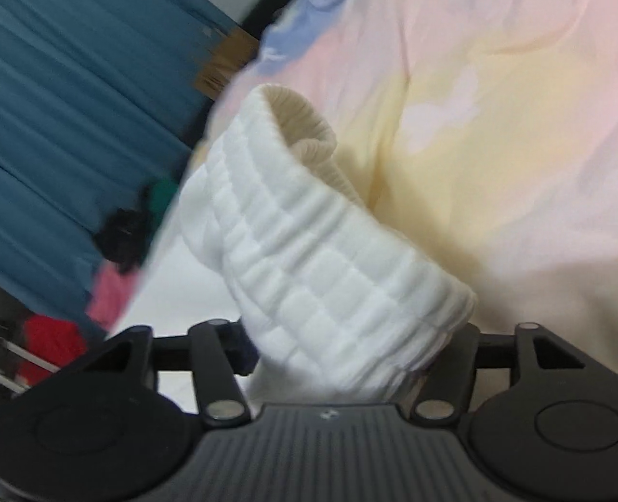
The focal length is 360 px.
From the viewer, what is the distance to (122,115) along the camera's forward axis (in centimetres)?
123.6

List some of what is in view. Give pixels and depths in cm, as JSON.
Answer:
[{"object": "bedspread", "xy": [542, 116], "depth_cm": 13.0}]

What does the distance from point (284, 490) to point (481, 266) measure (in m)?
0.121

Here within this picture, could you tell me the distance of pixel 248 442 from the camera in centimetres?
5.3

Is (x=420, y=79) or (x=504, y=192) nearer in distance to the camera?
(x=504, y=192)

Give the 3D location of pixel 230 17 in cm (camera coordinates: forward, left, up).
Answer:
(144.4, 40.9, 113.2)

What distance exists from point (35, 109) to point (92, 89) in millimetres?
265

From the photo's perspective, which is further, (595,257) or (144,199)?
(144,199)

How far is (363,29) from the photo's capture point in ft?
0.966

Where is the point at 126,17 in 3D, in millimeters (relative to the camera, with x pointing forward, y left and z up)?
(1173, 838, 1011)

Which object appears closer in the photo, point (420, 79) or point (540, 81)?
point (540, 81)

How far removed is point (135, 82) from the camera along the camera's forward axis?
1.248m

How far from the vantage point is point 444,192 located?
16.4 centimetres

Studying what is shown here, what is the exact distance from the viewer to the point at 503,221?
0.434 feet

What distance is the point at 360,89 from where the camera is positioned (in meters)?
0.259

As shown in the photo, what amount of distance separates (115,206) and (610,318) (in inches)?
58.97

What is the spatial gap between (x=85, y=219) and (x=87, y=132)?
0.352 meters

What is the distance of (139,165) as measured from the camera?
130.5cm
